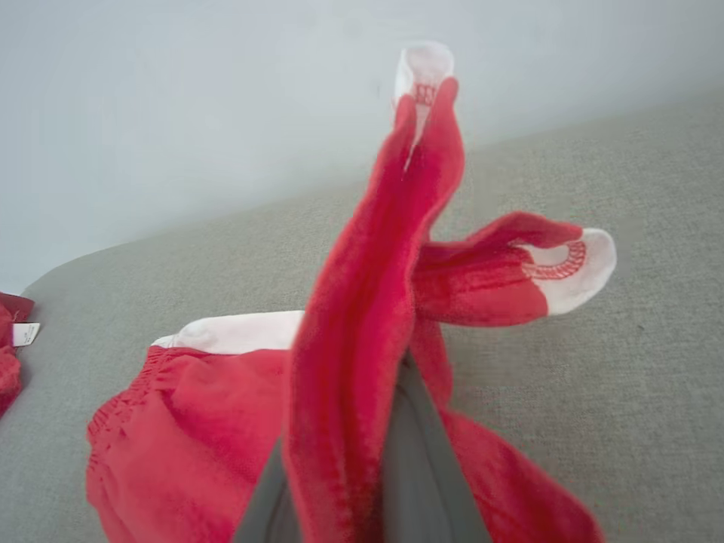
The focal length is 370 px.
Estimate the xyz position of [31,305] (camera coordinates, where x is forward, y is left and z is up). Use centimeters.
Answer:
(43.3, 38.7, -4.0)

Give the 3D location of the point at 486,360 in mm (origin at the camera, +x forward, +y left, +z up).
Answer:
(178, -60, -44)

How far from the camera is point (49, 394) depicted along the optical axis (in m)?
0.31

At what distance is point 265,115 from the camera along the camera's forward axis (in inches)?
17.57

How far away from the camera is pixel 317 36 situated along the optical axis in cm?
36.8

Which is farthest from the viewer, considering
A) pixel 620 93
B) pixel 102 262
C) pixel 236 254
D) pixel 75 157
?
pixel 75 157

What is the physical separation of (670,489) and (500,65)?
0.38 meters

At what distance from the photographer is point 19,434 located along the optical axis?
0.30 meters

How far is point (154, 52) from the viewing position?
0.40m

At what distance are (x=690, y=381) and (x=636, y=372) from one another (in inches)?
0.73

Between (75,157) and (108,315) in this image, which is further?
(75,157)

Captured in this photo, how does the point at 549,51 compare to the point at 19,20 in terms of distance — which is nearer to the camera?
the point at 549,51

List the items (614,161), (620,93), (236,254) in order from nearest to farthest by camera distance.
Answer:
(614,161) → (236,254) → (620,93)

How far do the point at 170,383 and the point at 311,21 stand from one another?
1.133 feet

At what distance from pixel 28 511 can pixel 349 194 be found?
328 millimetres

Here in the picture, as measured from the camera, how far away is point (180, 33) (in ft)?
1.25

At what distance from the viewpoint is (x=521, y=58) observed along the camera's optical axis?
35.7 cm

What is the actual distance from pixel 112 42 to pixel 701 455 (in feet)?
1.88

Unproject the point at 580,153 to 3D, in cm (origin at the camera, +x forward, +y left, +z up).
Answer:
(24.5, -14.9, 8.1)

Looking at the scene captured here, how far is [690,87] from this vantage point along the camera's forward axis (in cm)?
34.9

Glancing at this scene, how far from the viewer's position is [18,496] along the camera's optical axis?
0.26m

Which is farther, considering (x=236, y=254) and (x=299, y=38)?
(x=299, y=38)

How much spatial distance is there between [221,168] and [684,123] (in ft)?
1.65
